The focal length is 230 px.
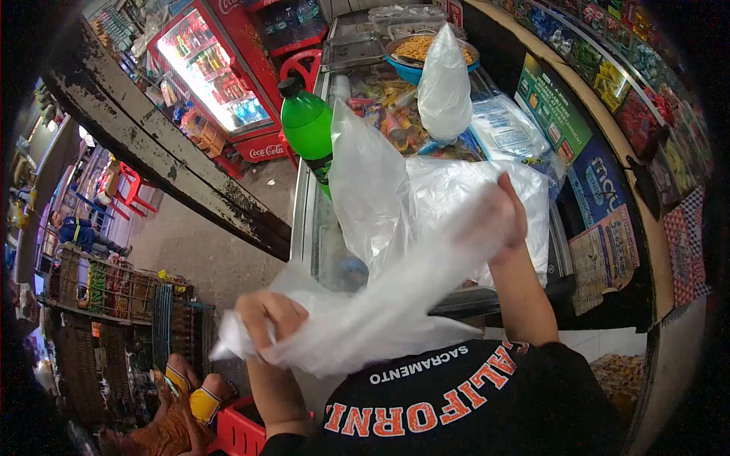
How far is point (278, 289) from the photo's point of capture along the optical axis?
0.28 meters

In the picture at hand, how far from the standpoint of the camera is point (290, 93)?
1086mm

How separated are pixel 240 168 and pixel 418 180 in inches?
76.39

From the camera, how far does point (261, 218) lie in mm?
543

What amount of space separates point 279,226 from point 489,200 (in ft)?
1.88

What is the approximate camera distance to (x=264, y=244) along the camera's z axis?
555 mm

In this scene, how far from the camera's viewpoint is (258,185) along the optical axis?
1.75 m

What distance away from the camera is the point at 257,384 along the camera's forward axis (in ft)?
0.81

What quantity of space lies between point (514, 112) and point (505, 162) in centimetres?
21.1

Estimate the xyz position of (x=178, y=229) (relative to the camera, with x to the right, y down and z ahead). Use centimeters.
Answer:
(-211.3, -2.0, 203.0)

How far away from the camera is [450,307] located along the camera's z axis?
7.35 inches

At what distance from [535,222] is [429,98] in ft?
1.11

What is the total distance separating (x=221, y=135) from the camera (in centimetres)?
143.1

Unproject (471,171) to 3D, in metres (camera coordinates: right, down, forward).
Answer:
(0.257, -0.143, 0.507)

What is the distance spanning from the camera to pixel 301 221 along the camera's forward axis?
546 millimetres

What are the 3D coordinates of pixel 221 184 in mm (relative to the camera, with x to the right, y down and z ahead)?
(-290, -94, 405)
